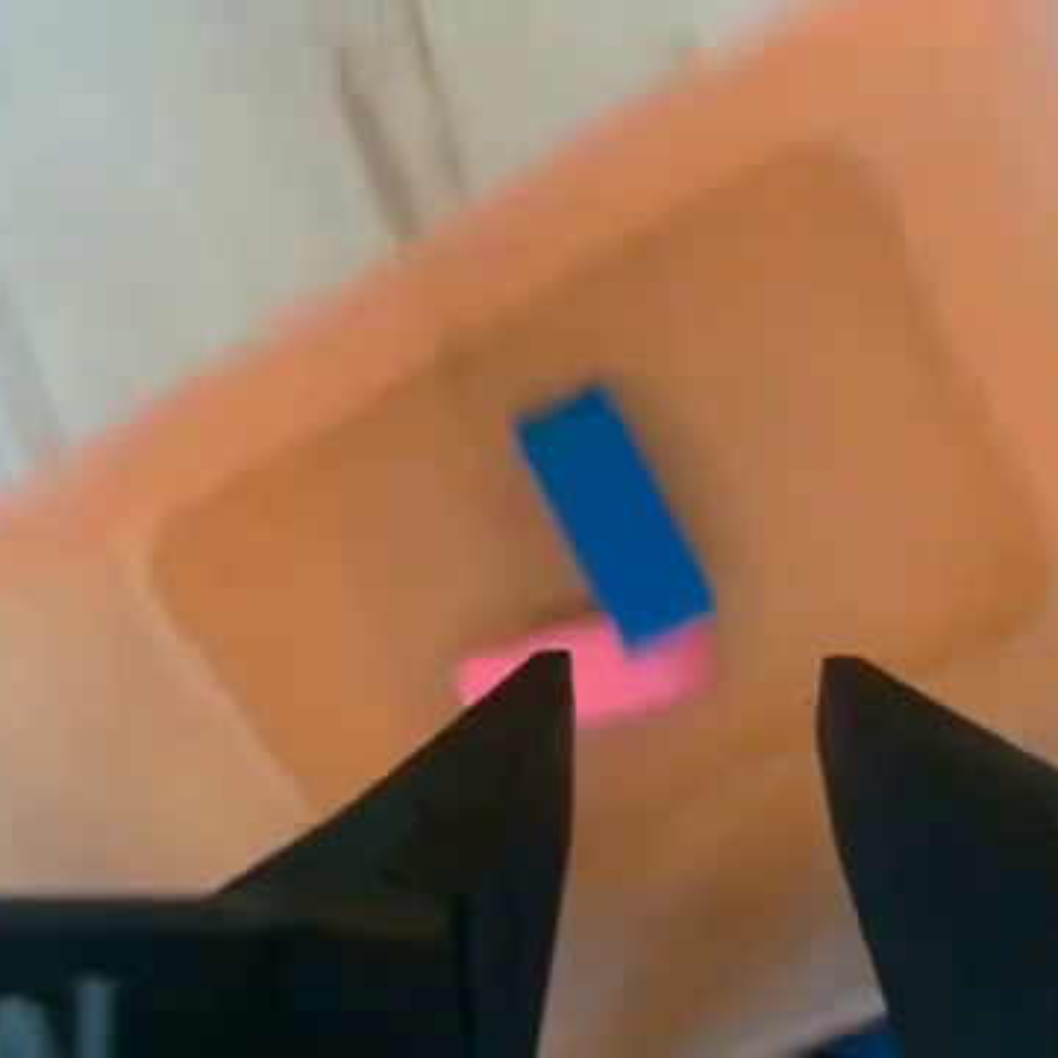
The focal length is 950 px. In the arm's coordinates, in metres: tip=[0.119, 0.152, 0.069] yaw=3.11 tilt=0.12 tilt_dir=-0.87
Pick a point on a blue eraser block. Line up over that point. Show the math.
Blue eraser block: at (618, 527)
Spot straight below the gripper: (712, 511)
Error right in the picture: about -0.018 m
Error up in the picture: about -0.002 m
Picture right, in the arm's axes = (cos(yaw), sin(yaw)) = (cos(3.11), sin(3.11)) = (-1.000, 0.032)
Picture up, in the arm's axes = (-sin(yaw), cos(yaw)) = (-0.032, -1.000)
Move = error right * picture right + error up * picture up = -0.018 * (-1.000, 0.032) + (-0.002) * (-0.032, -1.000) = (0.018, 0.001) m
Target = tip + move = (0.119, 0.152) + (0.018, 0.001) = (0.137, 0.153) m
Length of the move = sqrt(0.018^2 + 0.001^2) = 0.018 m
Lined up to begin with (within 0.02 m)? 0.018 < 0.02, so yes
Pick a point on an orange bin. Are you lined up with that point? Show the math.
Orange bin: at (821, 254)
Spot straight below the gripper: (712, 511)
Error right in the picture: about 0.018 m
Error up in the picture: about 0.049 m
Picture right, in the arm's axes = (cos(yaw), sin(yaw)) = (cos(3.11), sin(3.11)) = (-1.000, 0.032)
Picture up, in the arm's axes = (-sin(yaw), cos(yaw)) = (-0.032, -1.000)
Move = error right * picture right + error up * picture up = 0.018 * (-1.000, 0.032) + 0.049 * (-0.032, -1.000) = (-0.020, -0.048) m
Target = tip + move = (0.119, 0.152) + (-0.020, -0.048) = (0.099, 0.104) m
Length of the move = sqrt((-0.020)^2 + (-0.048)^2) = 0.052 m
Lined up (within 0.02 m)? 0.052 >= 0.02, so no
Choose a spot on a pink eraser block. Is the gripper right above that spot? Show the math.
Pink eraser block: at (627, 680)
Spot straight below the gripper: (712, 511)
Error right in the picture: about -0.017 m
Error up in the picture: about -0.037 m
Picture right, in the arm's axes = (cos(yaw), sin(yaw)) = (cos(3.11), sin(3.11)) = (-1.000, 0.032)
Picture up, in the arm's axes = (-sin(yaw), cos(yaw)) = (-0.032, -1.000)
Move = error right * picture right + error up * picture up = -0.017 * (-1.000, 0.032) + (-0.037) * (-0.032, -1.000) = (0.018, 0.036) m
Target = tip + move = (0.119, 0.152) + (0.018, 0.036) = (0.137, 0.188) m
Length of the move = sqrt(0.018^2 + 0.036^2) = 0.040 m
Lined up (within 0.02 m)? 0.040 >= 0.02, so no
